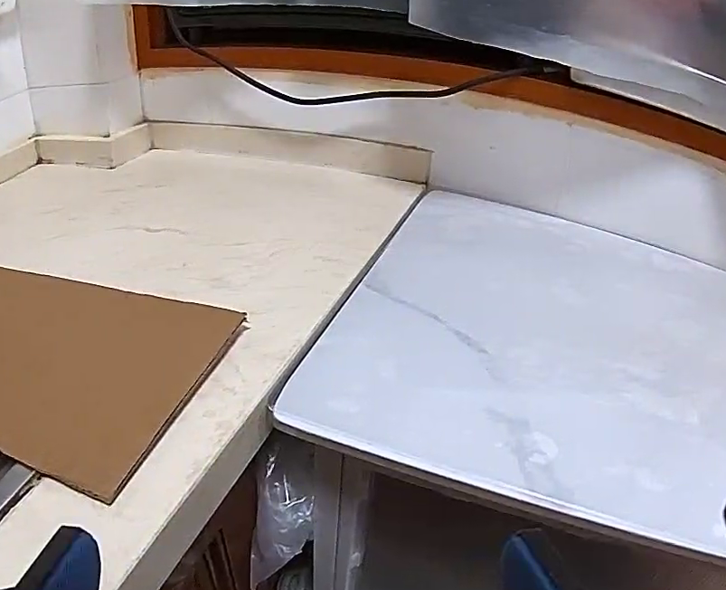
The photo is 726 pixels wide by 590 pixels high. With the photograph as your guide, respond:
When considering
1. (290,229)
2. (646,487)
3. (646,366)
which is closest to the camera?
(646,487)

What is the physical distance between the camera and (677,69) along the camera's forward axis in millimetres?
448

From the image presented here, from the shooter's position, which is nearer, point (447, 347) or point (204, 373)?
point (204, 373)

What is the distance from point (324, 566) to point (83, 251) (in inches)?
15.11

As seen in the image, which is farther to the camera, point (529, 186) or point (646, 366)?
point (529, 186)

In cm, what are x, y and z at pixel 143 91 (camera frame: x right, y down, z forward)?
(-30.0, -29.7, 72.1)

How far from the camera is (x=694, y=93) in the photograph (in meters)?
0.453

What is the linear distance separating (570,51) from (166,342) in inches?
16.62

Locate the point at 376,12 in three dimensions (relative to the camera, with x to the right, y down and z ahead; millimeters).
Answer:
(21, -308, 559)

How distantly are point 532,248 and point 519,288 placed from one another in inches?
3.58

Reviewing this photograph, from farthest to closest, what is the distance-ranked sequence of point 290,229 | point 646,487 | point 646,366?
point 290,229, point 646,366, point 646,487

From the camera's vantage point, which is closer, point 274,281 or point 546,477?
point 546,477

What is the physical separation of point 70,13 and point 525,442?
74.0 cm

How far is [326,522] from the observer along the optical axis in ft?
1.302

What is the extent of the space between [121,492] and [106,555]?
0.041m

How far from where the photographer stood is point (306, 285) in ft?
1.566

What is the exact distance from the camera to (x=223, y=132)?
71.2 cm

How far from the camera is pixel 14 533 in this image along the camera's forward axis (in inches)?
9.48

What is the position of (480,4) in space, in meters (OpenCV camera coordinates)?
(0.107, -0.257, 0.442)

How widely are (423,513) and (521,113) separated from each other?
424 millimetres

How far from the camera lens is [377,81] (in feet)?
2.025

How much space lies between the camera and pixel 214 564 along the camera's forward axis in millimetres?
362

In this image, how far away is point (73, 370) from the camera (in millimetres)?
353
